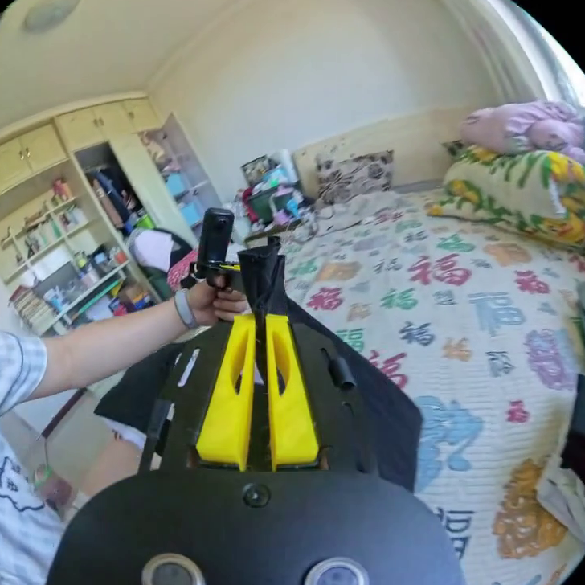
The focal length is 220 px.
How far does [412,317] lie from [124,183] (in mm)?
2865

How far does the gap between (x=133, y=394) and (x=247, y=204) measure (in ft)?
6.135

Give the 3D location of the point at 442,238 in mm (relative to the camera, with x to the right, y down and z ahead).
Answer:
(581, -221, 776)

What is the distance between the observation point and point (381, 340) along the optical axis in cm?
47.0

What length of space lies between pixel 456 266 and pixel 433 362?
38.1cm

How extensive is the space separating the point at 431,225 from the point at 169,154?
9.566 ft

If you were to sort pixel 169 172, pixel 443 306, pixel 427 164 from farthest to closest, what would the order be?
pixel 169 172, pixel 427 164, pixel 443 306

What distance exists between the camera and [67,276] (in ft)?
4.929

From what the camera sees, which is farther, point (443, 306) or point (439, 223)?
point (439, 223)

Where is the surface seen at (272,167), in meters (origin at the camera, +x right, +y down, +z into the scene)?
(-0.156, -1.191, 2.000)

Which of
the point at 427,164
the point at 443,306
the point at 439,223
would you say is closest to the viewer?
the point at 443,306

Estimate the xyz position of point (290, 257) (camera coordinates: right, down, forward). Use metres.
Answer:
(-0.009, -0.184, 1.191)

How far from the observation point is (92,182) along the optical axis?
5.047 ft

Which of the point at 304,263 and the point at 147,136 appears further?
the point at 147,136

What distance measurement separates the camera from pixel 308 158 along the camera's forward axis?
6.047 ft

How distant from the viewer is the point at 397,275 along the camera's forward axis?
0.668 m

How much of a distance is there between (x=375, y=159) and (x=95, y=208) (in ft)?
8.027

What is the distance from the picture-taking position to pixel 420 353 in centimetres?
39.9

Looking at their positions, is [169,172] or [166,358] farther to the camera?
[169,172]

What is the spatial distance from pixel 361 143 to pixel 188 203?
2110mm

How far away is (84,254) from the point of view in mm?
1720

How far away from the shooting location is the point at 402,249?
0.809m

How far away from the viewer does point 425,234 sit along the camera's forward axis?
0.857 metres
